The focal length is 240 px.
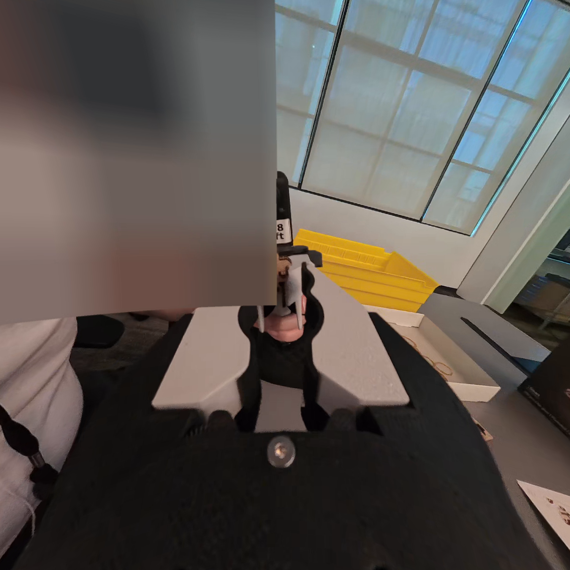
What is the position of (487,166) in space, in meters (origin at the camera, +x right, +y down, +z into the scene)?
(2.298, -1.345, 2.712)

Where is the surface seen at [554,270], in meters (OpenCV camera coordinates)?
(3.384, -0.181, 3.001)

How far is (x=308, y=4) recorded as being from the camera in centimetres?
209.6

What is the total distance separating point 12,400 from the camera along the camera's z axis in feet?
0.690

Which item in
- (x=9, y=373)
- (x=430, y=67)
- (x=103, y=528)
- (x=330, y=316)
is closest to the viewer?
(x=103, y=528)

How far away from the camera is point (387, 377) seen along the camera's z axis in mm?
70

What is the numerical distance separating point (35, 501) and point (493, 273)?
3816 mm

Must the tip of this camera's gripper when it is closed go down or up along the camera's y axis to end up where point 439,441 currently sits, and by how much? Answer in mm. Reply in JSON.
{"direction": "down", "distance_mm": 49}

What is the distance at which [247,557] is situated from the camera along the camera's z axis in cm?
3.8

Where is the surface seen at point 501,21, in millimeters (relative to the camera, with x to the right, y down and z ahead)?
(1976, -2401, 2181)

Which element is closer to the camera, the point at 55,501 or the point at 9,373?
the point at 55,501

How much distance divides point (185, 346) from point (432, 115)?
338.1cm

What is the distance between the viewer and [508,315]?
295.1 cm

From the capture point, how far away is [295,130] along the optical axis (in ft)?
8.226

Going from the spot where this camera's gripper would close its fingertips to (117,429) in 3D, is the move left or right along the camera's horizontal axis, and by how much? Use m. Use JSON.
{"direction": "left", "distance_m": 0.039}

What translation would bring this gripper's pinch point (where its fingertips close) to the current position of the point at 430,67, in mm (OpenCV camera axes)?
(1410, -2087, 2159)

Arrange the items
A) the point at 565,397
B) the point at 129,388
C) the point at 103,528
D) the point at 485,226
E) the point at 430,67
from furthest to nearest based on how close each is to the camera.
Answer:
the point at 485,226
the point at 430,67
the point at 565,397
the point at 129,388
the point at 103,528

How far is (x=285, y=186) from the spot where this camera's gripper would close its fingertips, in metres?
0.135

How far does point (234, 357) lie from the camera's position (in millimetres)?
76

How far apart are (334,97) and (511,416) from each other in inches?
114.76

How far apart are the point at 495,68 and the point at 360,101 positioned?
130.7 centimetres

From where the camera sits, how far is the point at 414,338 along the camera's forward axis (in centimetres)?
47.7

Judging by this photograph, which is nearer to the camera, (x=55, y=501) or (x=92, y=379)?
(x=55, y=501)

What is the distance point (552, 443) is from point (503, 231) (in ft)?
11.427

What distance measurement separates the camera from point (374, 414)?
61 mm

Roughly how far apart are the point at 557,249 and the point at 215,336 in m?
4.117

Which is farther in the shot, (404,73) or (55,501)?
(404,73)
